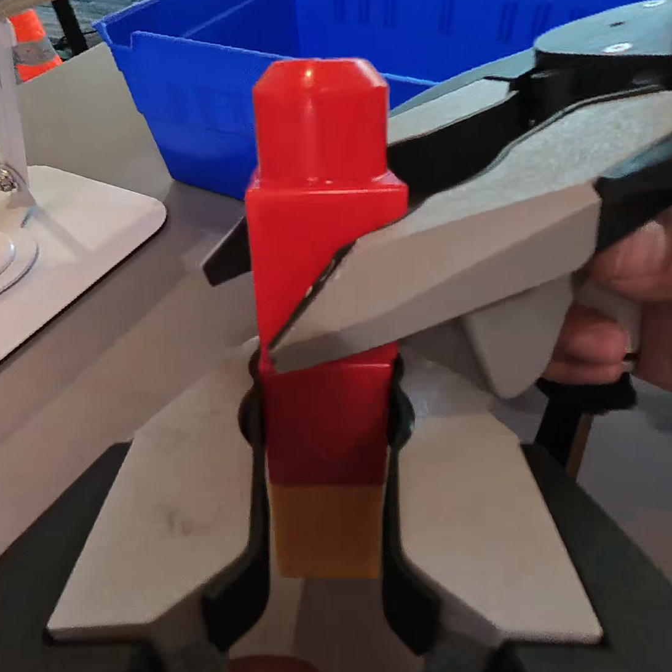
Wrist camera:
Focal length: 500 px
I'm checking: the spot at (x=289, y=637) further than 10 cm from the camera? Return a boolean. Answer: true
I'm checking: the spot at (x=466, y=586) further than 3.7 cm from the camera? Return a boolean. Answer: true
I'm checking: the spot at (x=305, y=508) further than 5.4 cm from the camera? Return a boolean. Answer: true
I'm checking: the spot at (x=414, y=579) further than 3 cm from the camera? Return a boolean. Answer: true
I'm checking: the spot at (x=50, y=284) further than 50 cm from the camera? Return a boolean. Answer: false
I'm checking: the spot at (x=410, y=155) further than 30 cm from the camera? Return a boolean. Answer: false
